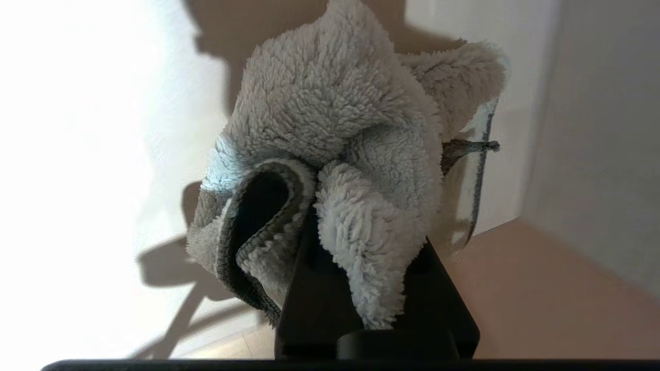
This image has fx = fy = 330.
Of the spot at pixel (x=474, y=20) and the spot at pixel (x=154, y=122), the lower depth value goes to the spot at pixel (x=154, y=122).
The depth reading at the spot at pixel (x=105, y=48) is 0.088 m.
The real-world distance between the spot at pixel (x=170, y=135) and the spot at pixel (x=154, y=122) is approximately 0.006 m.
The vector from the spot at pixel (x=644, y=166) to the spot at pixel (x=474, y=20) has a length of 0.095 m.
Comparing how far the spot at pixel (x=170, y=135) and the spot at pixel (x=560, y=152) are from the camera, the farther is the spot at pixel (x=560, y=152).
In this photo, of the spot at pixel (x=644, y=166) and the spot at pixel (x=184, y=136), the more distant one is the spot at pixel (x=644, y=166).
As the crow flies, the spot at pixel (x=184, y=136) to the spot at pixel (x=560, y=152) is 0.175 m.
